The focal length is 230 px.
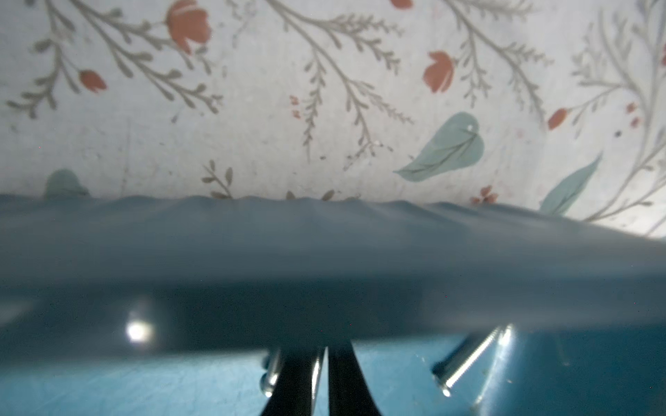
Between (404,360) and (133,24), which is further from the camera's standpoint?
(404,360)

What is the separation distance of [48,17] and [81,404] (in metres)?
0.121

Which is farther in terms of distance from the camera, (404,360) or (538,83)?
(404,360)

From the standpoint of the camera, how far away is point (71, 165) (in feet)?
0.221

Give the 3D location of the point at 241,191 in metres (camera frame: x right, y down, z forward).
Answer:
(-0.031, -0.005, 0.078)

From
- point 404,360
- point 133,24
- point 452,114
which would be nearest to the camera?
point 133,24

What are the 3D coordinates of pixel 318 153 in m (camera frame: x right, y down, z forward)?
(-0.005, -0.017, 0.080)

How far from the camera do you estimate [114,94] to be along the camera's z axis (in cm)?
6.5

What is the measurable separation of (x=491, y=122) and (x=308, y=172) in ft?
0.229

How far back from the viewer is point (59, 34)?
2.32 inches

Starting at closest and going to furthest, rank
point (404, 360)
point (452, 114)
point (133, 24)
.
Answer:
point (133, 24) → point (452, 114) → point (404, 360)

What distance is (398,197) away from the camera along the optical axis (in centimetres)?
8.9

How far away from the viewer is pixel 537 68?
3.40 inches

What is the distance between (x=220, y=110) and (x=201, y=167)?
1.8 cm

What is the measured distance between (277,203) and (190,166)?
0.098 feet

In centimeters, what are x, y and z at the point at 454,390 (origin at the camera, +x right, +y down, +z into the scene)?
(6.1, 8.6, 12.3)

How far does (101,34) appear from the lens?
0.199ft

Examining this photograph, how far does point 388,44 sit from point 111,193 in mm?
99

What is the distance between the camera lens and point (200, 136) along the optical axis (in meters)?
0.072

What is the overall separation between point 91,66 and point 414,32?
0.316ft

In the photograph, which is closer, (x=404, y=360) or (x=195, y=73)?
(x=195, y=73)

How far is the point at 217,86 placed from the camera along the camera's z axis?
0.226 feet

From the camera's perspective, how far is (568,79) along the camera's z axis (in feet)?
0.294
